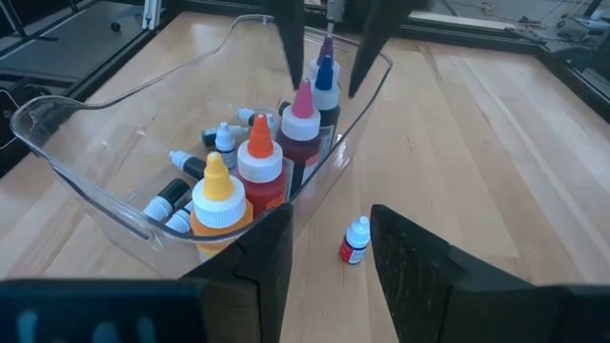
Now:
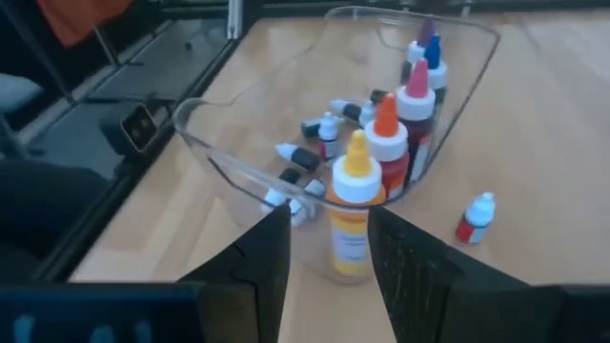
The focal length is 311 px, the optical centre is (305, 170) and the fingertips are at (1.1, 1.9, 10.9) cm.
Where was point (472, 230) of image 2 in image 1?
[351, 251]
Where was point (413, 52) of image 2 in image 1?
[312, 70]
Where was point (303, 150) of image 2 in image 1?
[197, 159]
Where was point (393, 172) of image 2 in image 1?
[268, 194]
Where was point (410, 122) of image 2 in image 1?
[295, 142]
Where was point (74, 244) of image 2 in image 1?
out of view
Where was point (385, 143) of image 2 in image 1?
[257, 164]
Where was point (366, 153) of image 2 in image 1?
[226, 177]
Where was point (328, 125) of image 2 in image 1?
[224, 136]
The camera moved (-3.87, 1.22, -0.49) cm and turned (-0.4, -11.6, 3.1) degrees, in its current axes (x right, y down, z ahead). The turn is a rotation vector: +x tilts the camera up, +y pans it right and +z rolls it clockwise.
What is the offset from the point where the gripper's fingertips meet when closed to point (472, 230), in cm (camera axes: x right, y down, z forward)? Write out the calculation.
In image 1: (351, 251)
Lens distortion: small
Corrected for the turn = (351, 251) rotated by (0.4, 11.6, -3.1) degrees = (423, 248)
Parallax in x = 423 - 472 = -49 px
Pixels from centre = 423 - 305 = 118 px
Depth = (focal length * move right - pixels from centre * move ahead) / parallax = (311 * (-3.87) - 118 * (-0.49)) / (-49) = (-1203.57 - (-57.82)) / (-49) = -1145.75 / (-49) = 23.4 cm
Right of the camera ~ 12.8 cm
Down from the camera ~ 4.5 cm
From the fingertips = (right, down, depth) - fingertips = (12.8, 4.5, 23.4) - (1.1, 1.9, 10.9) = (11.7, 2.6, 12.5) cm
Would the fingertips close on that exact spot? no
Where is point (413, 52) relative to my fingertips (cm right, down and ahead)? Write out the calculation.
In image 1: (312, 70)
Lens distortion: small
Corrected for the turn = (312, 70) rotated by (0.4, 11.6, -3.1) degrees = (371, 63)
Parallax in x = 371 - 413 = -42 px
Pixels from centre = 371 - 305 = 66 px
Depth = (focal length * move right - pixels from centre * move ahead) / parallax = (311 * (-3.87) - 66 * (-0.49)) / (-42) = (-1203.57 - (-32.34)) / (-42) = -1171.23 / (-42) = 27.9 cm
Right of the camera ~ 9.8 cm
Down from the camera ~ -10.7 cm
From the fingertips = (right, down, depth) - fingertips = (9.8, -10.7, 27.9) - (1.1, 1.9, 10.9) = (8.7, -12.6, 17.0) cm
Would the fingertips close on that exact spot? no
